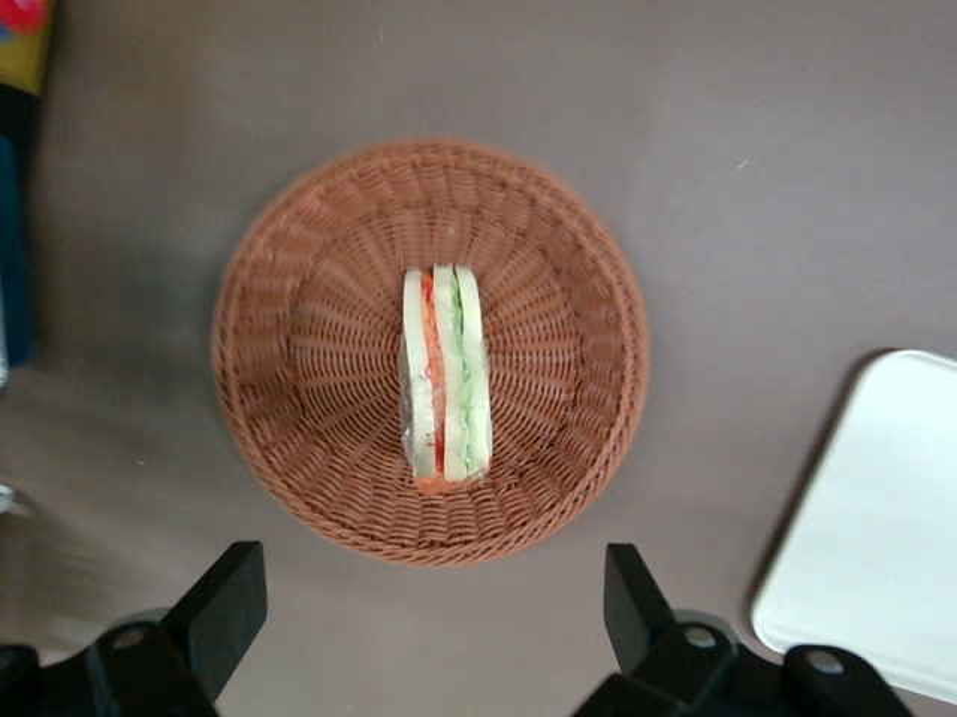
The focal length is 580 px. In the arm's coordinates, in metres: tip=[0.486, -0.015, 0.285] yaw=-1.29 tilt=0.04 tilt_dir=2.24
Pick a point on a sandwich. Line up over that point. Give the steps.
Sandwich: at (443, 381)
Going straight down, the gripper lands at: (473, 396)
Error right in the image ≈ -0.018 m
Error up in the image ≈ 0.007 m
Image right, in the arm's axes = (cos(yaw), sin(yaw)) = (cos(-1.29), sin(-1.29)) = (0.277, -0.961)
Image up, in the arm's axes = (-sin(yaw), cos(yaw)) = (0.961, 0.277)
Move = error right * image right + error up * image up = -0.018 * (0.277, -0.961) + 0.007 * (0.961, 0.277) = (0.002, 0.019) m
Target = tip + move = (0.486, -0.015) + (0.002, 0.019) = (0.488, 0.004) m
Distance to move = sqrt(0.002^2 + 0.019^2) = 0.019 m
Lined up before the move (within 0.02 m)? 0.019 < 0.02, so yes
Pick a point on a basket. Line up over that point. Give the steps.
Basket: at (299, 299)
Going straight down, the gripper lands at: (473, 396)
Error right in the image ≈ -0.132 m
Error up in the image ≈ 0.053 m
Image right, in the arm's axes = (cos(yaw), sin(yaw)) = (cos(-1.29), sin(-1.29)) = (0.277, -0.961)
Image up, in the arm's axes = (-sin(yaw), cos(yaw)) = (0.961, 0.277)
Move = error right * image right + error up * image up = -0.132 * (0.277, -0.961) + 0.053 * (0.961, 0.277) = (0.014, 0.142) m
Target = tip + move = (0.486, -0.015) + (0.014, 0.142) = (0.500, 0.127) m
Distance to move = sqrt(0.014^2 + 0.142^2) = 0.143 m
Lined up before the move (within 0.02 m)? 0.143 >= 0.02, so no
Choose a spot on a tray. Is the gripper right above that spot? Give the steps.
Tray: at (882, 538)
Going straight down, the gripper lands at: (473, 396)
Error right in the image ≈ 0.319 m
Error up in the image ≈ -0.139 m
Image right, in the arm's axes = (cos(yaw), sin(yaw)) = (cos(-1.29), sin(-1.29)) = (0.277, -0.961)
Image up, in the arm's axes = (-sin(yaw), cos(yaw)) = (0.961, 0.277)
Move = error right * image right + error up * image up = 0.319 * (0.277, -0.961) + (-0.139) * (0.961, 0.277) = (-0.045, -0.345) m
Target = tip + move = (0.486, -0.015) + (-0.045, -0.345) = (0.441, -0.360) m
Distance to move = sqrt((-0.045)^2 + (-0.345)^2) = 0.348 m
Lined up (within 0.02 m)? 0.348 >= 0.02, so no
